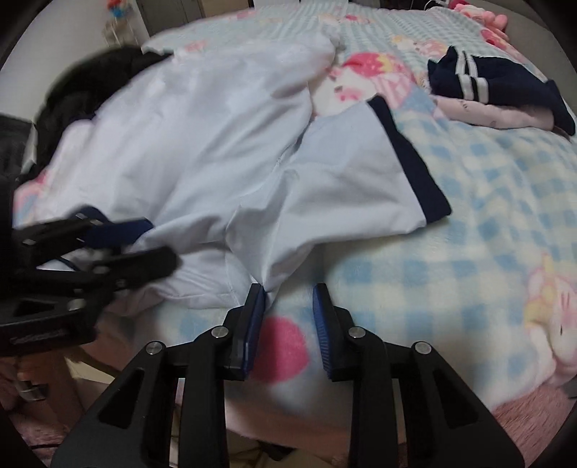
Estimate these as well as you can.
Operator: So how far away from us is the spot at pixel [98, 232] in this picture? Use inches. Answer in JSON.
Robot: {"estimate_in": 4.5}
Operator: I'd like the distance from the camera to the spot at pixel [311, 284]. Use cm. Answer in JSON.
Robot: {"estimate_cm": 10.4}
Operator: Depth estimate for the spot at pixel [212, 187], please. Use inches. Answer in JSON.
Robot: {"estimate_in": 5.0}
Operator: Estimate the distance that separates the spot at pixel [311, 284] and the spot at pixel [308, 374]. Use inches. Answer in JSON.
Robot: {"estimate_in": 1.7}
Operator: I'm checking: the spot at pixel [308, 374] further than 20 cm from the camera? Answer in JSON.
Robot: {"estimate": false}
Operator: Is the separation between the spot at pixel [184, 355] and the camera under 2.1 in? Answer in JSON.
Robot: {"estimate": false}
